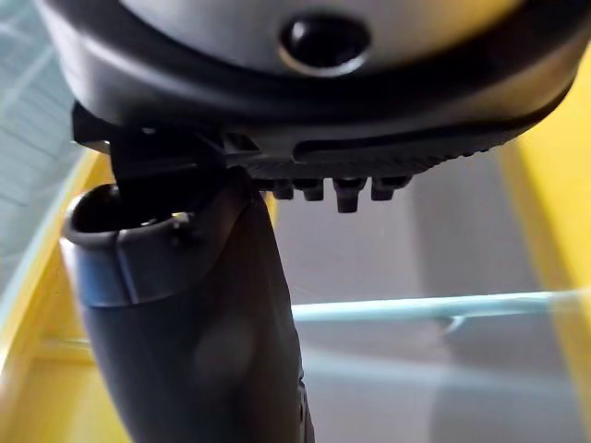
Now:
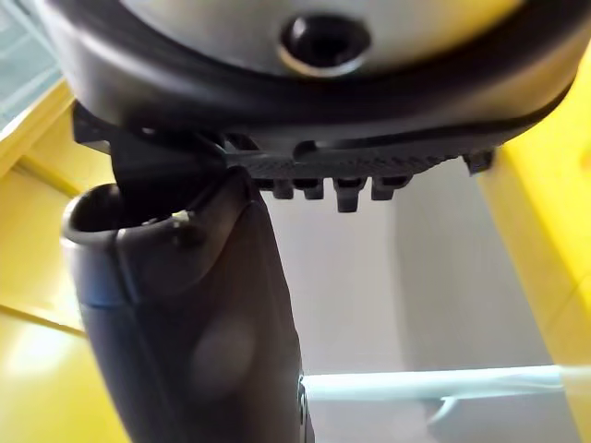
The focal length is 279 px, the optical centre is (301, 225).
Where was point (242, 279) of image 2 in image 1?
on the gripper
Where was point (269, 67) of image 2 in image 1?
on the gripper
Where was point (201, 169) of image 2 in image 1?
on the gripper
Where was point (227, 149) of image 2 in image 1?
on the gripper
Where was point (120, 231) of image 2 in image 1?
on the gripper
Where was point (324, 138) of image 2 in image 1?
on the gripper
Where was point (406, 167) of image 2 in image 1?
on the gripper
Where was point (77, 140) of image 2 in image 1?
on the gripper
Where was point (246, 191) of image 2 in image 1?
on the gripper
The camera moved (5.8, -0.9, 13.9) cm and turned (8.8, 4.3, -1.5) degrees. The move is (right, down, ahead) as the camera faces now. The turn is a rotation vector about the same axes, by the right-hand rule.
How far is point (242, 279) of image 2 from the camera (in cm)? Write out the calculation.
Match in image 1: it moves with the camera, so can't triangulate
Depth ≈ 6.4 cm
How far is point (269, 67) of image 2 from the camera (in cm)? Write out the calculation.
Match in image 1: it moves with the camera, so can't triangulate
Depth ≈ 5.3 cm
